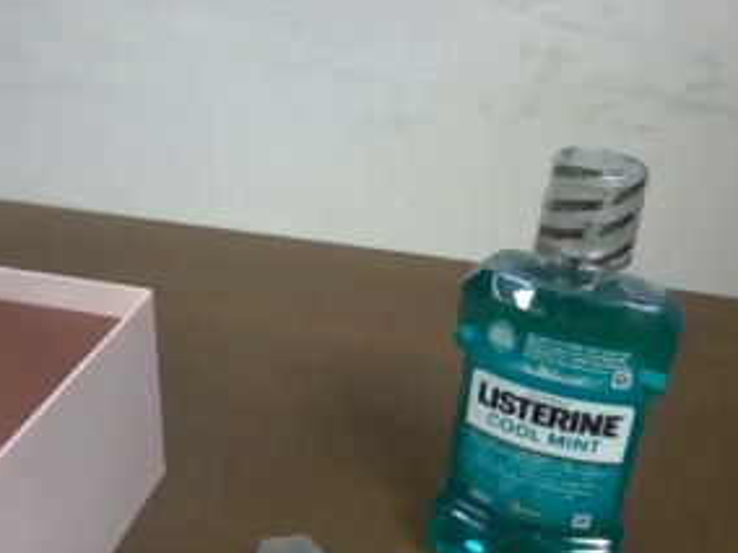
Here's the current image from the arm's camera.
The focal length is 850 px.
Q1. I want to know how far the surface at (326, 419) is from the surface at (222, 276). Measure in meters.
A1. 0.180 m

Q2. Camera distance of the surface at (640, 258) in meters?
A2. 0.609 m

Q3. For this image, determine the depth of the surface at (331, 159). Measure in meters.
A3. 0.620 m

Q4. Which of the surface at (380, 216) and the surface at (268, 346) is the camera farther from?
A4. the surface at (380, 216)

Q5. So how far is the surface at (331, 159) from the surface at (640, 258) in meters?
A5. 0.237 m

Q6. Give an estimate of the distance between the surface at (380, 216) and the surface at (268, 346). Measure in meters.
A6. 0.172 m

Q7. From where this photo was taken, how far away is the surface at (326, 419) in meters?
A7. 0.433 m

